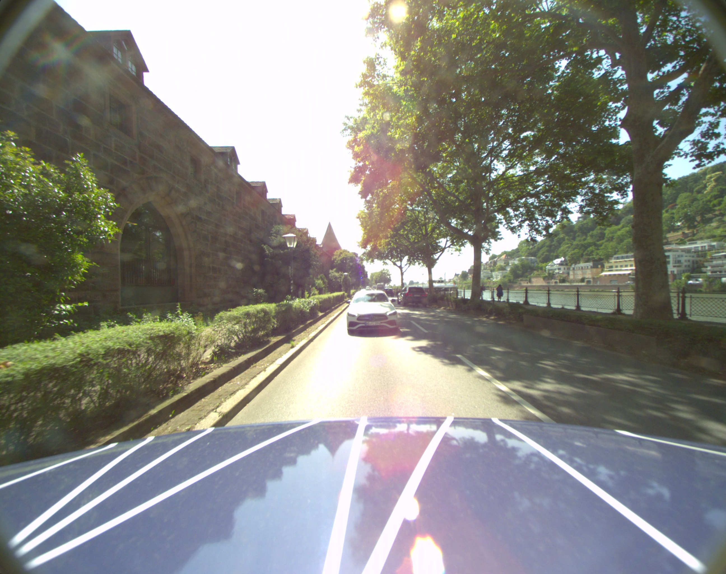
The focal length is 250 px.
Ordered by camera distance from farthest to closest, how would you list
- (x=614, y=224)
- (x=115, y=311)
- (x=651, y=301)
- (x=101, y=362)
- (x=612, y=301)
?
(x=614, y=224), (x=612, y=301), (x=115, y=311), (x=651, y=301), (x=101, y=362)

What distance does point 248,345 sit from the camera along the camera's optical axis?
5683 millimetres

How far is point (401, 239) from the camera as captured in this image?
3526cm

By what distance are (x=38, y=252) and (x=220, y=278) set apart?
10012 millimetres

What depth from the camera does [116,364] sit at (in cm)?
249

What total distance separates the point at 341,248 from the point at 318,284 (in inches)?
1515

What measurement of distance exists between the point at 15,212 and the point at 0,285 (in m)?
1.32

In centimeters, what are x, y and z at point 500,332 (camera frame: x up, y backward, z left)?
(-152, -915, -487)

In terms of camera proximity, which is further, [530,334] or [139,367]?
[530,334]

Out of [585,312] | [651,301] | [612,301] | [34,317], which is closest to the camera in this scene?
[34,317]

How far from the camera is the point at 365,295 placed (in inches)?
418

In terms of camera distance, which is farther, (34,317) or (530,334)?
(530,334)

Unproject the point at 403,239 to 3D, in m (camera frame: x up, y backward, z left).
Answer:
(6.96, -35.25, -5.45)

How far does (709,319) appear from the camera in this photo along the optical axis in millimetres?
9397

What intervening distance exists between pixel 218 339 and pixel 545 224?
26.8 metres

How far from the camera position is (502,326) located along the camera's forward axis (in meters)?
10.6

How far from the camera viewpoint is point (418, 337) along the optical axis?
8.30 meters

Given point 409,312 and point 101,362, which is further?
point 409,312

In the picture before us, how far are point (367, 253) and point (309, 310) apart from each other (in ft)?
154

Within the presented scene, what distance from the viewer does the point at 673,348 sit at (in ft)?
16.6

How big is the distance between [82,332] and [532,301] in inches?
893

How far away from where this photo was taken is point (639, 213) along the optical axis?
7361 mm

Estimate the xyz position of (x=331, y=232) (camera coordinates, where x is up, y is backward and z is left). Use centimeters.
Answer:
(1663, -7436, 961)
